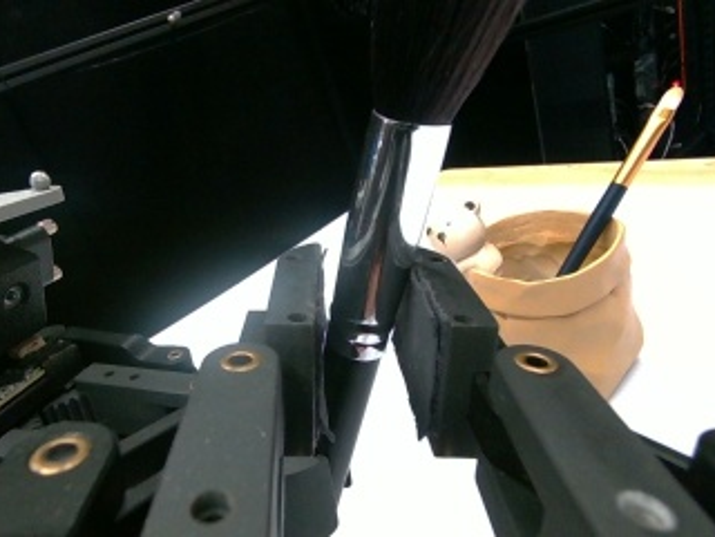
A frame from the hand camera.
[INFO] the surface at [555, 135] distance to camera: 5 feet
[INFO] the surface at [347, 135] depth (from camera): 5 feet
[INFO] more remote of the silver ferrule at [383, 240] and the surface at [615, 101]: the surface at [615, 101]
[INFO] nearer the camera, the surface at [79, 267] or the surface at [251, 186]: the surface at [79, 267]
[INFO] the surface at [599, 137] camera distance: 5 feet
